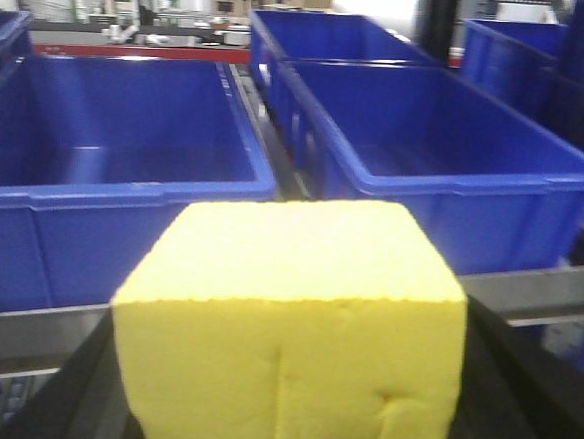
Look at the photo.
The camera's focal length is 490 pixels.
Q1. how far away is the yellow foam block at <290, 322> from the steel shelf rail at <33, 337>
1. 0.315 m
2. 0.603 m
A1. 2.

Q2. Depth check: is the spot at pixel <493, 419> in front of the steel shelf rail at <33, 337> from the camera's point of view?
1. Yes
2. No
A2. 1.

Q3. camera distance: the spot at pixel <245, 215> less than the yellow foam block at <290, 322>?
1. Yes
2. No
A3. 2.

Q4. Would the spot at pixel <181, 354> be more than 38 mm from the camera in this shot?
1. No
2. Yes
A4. 2.

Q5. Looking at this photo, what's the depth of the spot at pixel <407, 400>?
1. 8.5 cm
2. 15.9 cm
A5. 1.

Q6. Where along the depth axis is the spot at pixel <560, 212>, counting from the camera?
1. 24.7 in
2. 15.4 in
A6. 1.

